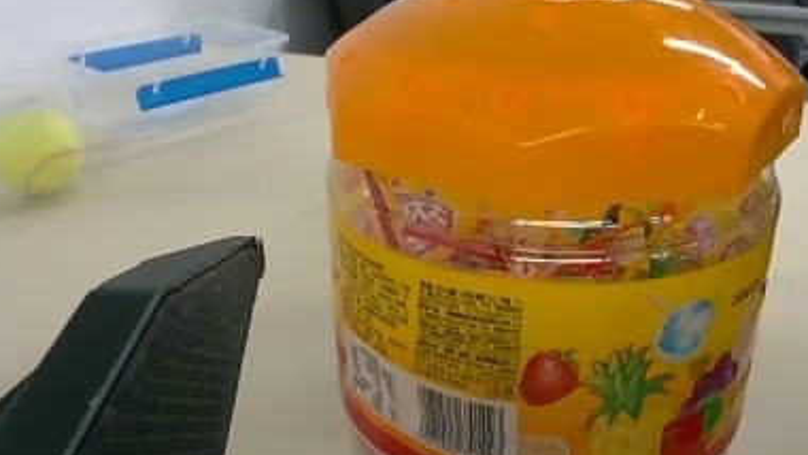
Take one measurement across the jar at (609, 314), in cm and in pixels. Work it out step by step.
Real size ≈ 11.0 cm
Edges: (337, 314), (758, 314)
Size in pixels = 758 − 337 = 421 px
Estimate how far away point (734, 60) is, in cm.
19.7
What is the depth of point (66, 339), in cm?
6.9
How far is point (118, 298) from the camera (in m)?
0.074
